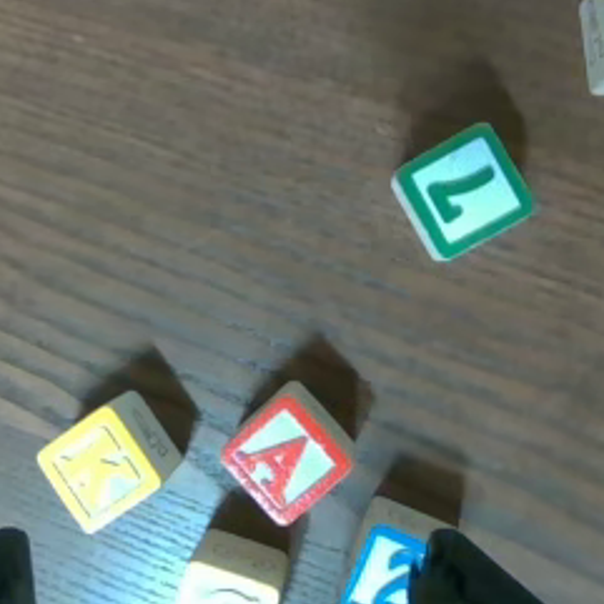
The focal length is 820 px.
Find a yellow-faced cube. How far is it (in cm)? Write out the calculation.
Location: (114, 459)
Opposite edges: (58, 495), (162, 426)
Span in the image = √((162 - 58)² + (495 - 426)²) = 125 px
Physical span ≈ 3.9 cm
Distance = focal length × physical span / span in the image = 820 × 3.9 / 125 = 25.6 cm
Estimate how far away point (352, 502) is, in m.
0.267
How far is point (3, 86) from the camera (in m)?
0.283
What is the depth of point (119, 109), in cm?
27.6
